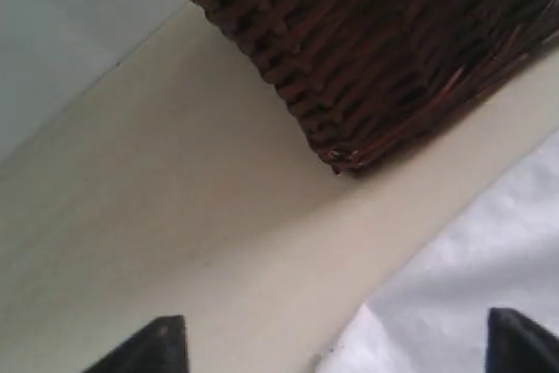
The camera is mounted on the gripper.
**the depth at the wicker near (x=374, y=65)?**
~23.2 cm

**So if I just push forward from here, do I pass within 3 cm of the wicker near (x=374, y=65)? Write 1 for yes and 0 for no.**
0

